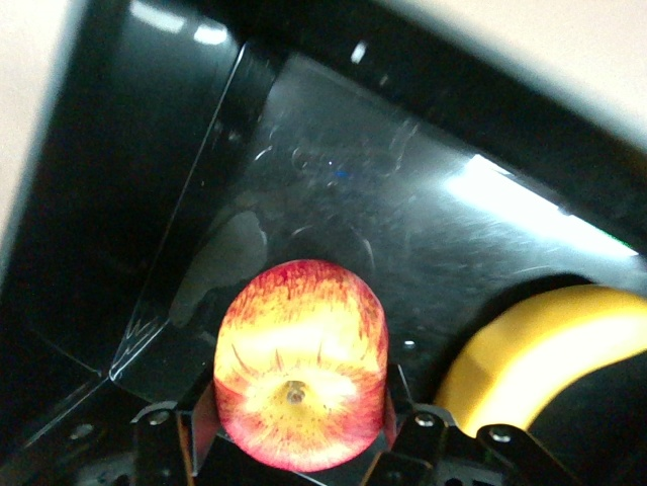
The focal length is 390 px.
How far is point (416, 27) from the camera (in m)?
0.101
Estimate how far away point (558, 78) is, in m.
0.095
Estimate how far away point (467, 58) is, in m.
0.103
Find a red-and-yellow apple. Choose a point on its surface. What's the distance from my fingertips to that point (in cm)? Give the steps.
Where the fingertips would meet: pixel (302, 395), depth ≈ 16.4 cm
Red-and-yellow apple: pixel (300, 378), depth ≈ 12.7 cm
Ahead = object depth - fingertip depth = 12.7 - 16.4 = -3.7 cm
Right of the fingertips ≈ 0.2 cm
Down from the fingertips ≈ -2.0 cm
Total distance = √(ahead² + right² + down²) = √((-3.7)² + 0.2² + (-2.0)²) = 4.2 cm
